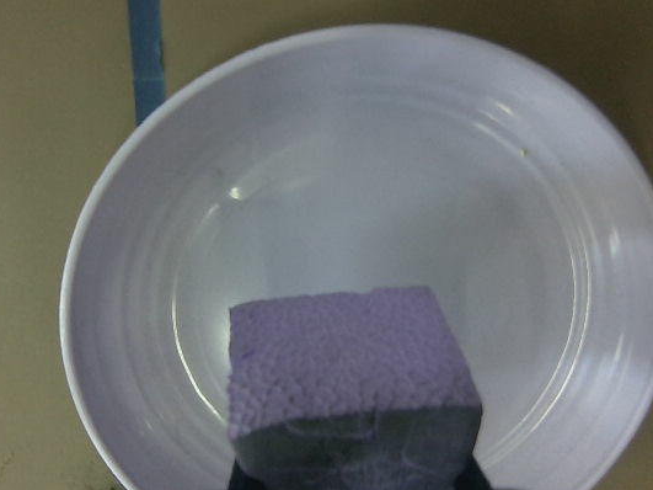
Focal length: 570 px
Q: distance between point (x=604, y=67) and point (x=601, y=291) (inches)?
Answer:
around 3.0 in
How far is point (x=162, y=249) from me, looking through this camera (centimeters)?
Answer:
around 19.0 cm
